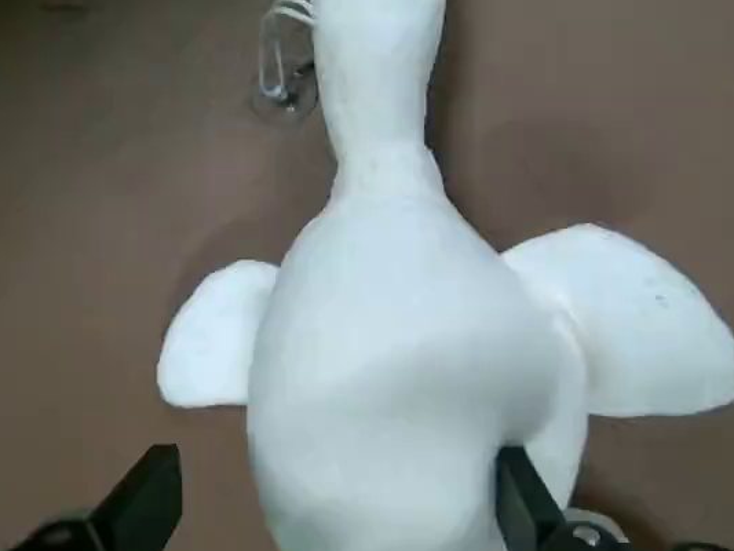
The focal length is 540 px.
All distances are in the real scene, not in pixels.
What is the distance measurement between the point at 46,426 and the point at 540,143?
242 mm

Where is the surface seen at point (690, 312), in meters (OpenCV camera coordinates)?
(0.094, 0.011, 0.153)

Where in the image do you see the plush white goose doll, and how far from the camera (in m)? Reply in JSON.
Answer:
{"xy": [397, 345], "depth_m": 0.137}

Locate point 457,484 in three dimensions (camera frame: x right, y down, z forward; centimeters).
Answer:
(2.4, 5.4, 14.0)

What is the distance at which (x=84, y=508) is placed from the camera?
23.9cm

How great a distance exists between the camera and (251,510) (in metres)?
0.23

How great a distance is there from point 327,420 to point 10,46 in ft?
0.67

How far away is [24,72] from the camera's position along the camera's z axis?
21.7cm

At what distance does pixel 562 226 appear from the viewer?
209mm

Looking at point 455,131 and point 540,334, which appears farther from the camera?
point 455,131

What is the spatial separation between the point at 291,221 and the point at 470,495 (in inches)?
4.90

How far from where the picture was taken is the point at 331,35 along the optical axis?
0.17 m

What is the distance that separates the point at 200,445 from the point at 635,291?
183 millimetres

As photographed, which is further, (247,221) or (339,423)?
(247,221)

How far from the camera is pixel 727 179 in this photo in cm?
20.2

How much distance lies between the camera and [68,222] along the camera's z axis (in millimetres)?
223

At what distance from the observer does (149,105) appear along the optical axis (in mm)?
212

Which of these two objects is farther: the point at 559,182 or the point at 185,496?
the point at 185,496
